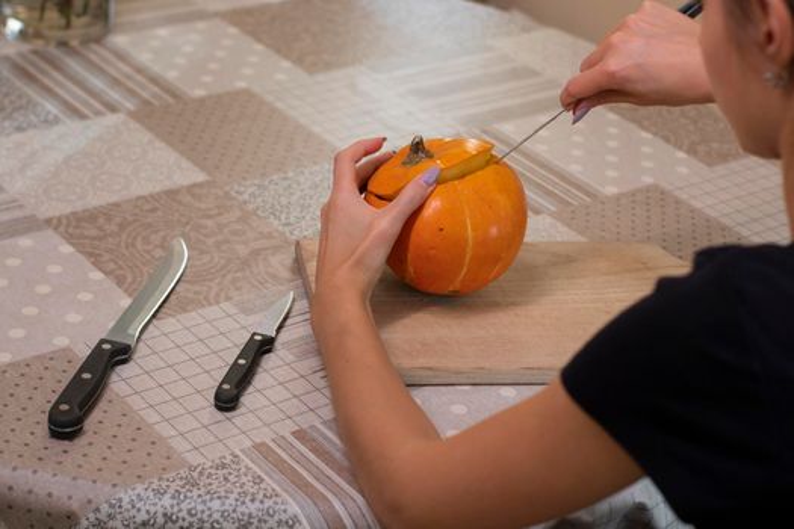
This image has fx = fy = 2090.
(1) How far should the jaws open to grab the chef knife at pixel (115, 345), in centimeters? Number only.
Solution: 2.9
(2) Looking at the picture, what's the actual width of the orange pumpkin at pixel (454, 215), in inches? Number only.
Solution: 6.0
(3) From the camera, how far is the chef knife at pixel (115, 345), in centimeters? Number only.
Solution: 198.2
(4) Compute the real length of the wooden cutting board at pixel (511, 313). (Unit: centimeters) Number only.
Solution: 37.4
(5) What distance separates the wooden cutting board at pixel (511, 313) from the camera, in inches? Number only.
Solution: 81.7
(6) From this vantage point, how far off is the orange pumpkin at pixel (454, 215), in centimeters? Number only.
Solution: 202.7
